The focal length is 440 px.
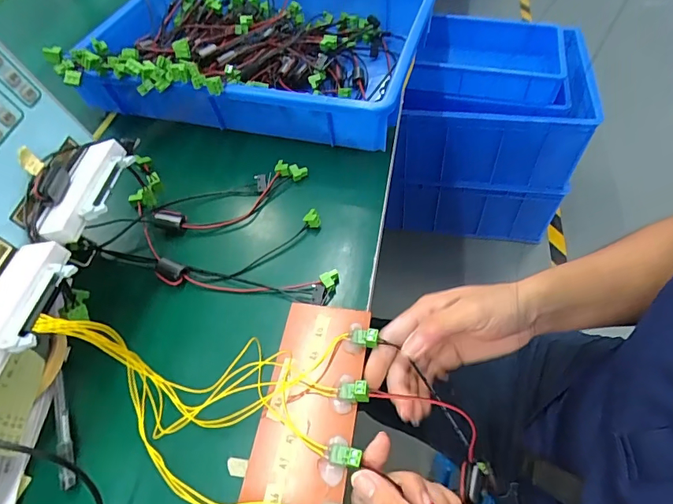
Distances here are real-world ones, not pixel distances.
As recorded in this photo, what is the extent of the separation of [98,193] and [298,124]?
0.230 meters

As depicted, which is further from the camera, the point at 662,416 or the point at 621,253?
the point at 621,253

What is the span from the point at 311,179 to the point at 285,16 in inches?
10.75

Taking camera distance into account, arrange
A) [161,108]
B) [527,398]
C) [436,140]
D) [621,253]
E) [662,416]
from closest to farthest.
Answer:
[662,416]
[621,253]
[527,398]
[161,108]
[436,140]

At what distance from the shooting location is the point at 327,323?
1.269 feet

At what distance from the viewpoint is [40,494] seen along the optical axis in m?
0.340

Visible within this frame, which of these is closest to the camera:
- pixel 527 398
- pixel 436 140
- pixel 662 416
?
pixel 662 416

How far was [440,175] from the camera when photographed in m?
1.194

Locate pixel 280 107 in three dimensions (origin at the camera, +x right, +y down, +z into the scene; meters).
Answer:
(-0.061, -0.157, 0.476)

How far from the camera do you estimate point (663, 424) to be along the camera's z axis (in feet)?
0.843

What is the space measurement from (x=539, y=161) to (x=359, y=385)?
3.185 ft

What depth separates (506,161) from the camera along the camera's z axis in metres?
1.087

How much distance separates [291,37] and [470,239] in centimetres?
90.5

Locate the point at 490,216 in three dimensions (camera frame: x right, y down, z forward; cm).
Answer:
(44.4, -10.2, 126.0)

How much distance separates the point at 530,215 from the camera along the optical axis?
1236 mm

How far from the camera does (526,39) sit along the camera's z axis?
1051 mm

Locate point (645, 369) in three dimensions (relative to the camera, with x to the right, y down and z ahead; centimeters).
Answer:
(20.7, 7.9, 29.3)

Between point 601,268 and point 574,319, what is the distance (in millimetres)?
54

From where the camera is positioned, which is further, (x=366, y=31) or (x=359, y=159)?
(x=366, y=31)

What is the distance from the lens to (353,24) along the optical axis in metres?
0.631

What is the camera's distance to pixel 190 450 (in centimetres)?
34.7

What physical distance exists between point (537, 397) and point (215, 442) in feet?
1.080

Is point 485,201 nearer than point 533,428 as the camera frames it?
No
